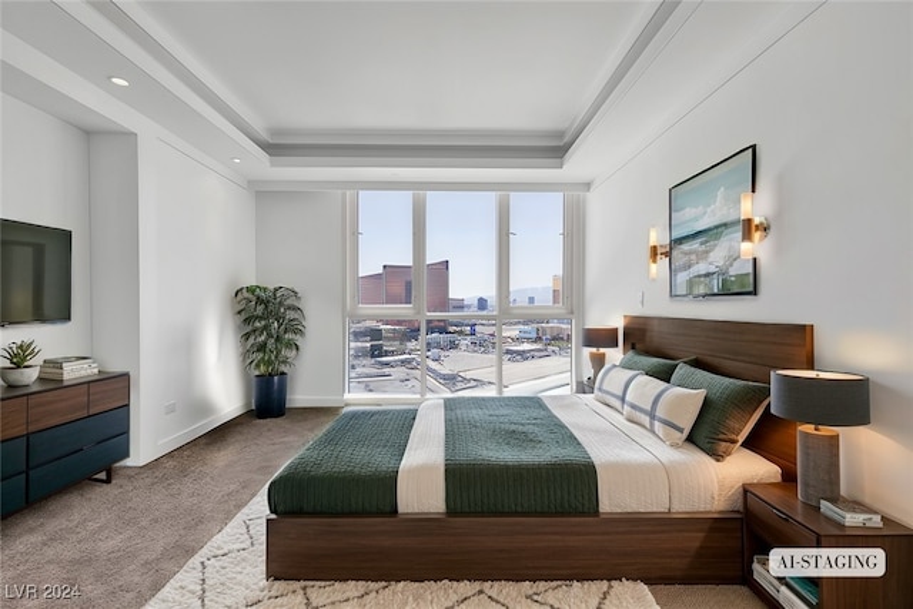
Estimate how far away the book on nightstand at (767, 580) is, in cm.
177.4
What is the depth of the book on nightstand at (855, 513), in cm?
155.6
